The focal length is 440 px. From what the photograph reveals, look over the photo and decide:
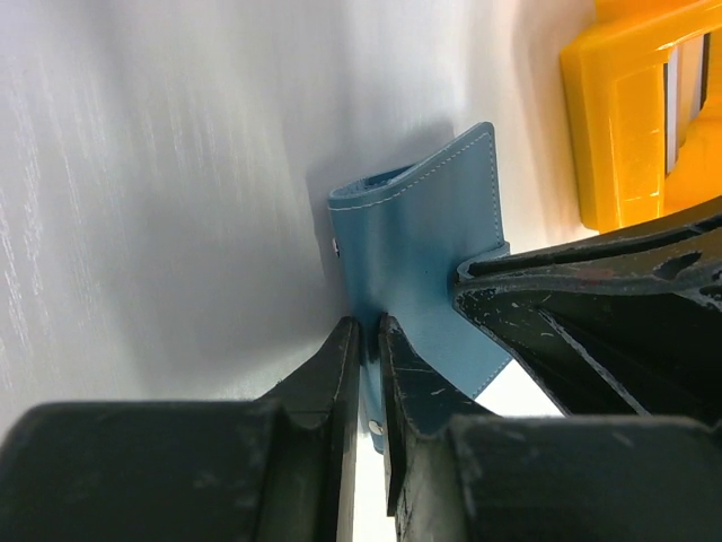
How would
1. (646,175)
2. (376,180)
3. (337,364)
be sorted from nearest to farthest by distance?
(337,364) < (376,180) < (646,175)

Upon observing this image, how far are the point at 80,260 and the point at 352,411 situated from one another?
72mm

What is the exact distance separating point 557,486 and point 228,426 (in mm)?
24

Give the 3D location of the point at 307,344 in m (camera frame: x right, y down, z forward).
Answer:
(-0.020, 0.024, 0.146)

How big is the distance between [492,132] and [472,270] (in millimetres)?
51

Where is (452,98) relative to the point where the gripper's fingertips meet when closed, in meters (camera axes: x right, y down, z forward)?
(0.031, -0.082, 0.011)

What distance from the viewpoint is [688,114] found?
0.852 ft

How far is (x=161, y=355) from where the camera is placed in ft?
0.38

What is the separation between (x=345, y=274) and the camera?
0.14 m

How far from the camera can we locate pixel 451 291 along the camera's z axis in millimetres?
166

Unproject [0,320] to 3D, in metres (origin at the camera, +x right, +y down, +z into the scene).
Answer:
(-0.077, 0.010, 0.091)

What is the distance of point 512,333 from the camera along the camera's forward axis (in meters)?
0.15

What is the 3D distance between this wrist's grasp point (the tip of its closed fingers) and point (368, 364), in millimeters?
13

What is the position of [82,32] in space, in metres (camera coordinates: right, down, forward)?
(-0.057, -0.048, 0.088)

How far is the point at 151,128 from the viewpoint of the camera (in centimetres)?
10.0

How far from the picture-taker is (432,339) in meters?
0.17

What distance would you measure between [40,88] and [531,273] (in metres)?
0.13

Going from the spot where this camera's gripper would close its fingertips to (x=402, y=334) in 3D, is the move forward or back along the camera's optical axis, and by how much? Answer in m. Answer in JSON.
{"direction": "back", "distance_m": 0.025}

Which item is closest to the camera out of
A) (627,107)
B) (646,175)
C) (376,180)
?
(376,180)

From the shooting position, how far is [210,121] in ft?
0.36

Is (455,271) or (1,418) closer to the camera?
(1,418)

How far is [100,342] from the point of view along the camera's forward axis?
0.10 m

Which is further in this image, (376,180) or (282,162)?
(376,180)

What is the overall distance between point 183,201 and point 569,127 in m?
0.19

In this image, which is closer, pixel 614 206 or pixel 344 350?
pixel 344 350

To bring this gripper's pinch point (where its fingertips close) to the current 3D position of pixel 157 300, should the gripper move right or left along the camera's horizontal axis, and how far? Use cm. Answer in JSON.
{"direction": "left", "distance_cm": 5.4}

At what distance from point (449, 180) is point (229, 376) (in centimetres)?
9.5
